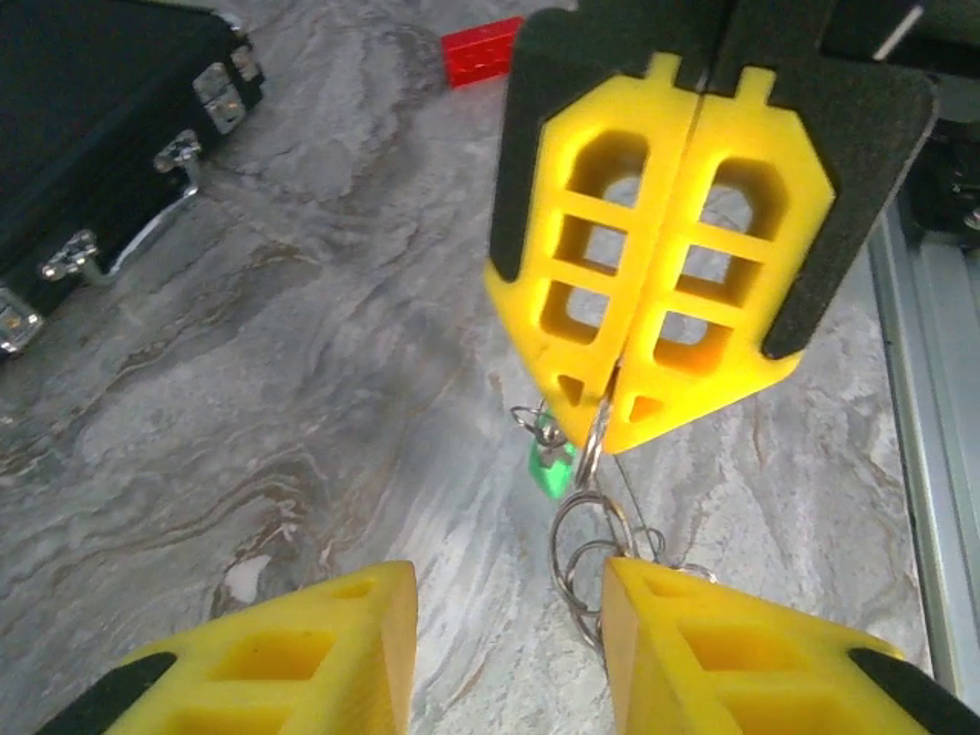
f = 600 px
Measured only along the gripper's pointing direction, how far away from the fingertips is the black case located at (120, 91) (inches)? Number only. 13
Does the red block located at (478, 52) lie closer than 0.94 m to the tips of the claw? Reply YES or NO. YES.
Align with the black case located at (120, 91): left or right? left
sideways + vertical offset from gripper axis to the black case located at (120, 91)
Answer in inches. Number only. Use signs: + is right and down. (-9, -3)
